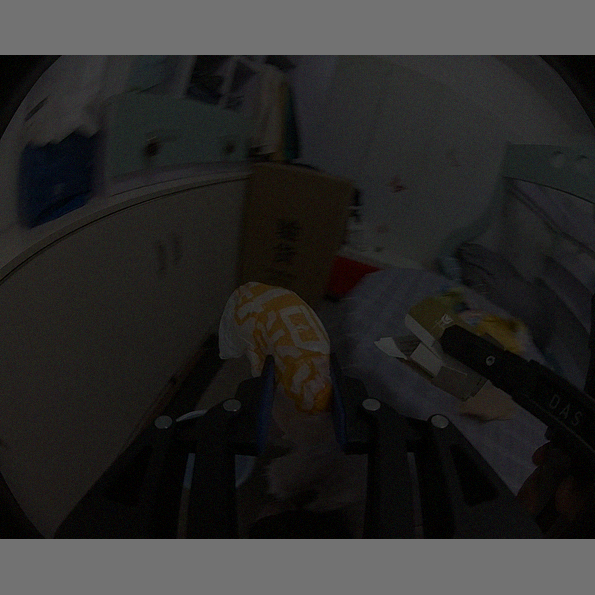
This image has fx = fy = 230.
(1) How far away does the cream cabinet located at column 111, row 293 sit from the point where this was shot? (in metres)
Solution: 0.420
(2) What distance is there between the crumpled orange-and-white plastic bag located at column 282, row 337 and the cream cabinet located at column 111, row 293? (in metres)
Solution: 0.542
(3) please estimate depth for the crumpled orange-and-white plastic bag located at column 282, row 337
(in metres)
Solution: 0.122
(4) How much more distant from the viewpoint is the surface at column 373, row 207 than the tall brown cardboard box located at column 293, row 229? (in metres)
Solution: 0.489
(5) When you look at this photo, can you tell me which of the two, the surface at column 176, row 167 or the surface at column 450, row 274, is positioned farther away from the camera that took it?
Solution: surface at column 450, row 274
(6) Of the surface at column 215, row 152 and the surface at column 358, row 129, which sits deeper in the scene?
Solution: surface at column 358, row 129
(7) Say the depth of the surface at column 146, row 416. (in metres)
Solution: 0.657
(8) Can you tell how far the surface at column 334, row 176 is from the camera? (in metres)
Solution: 0.867
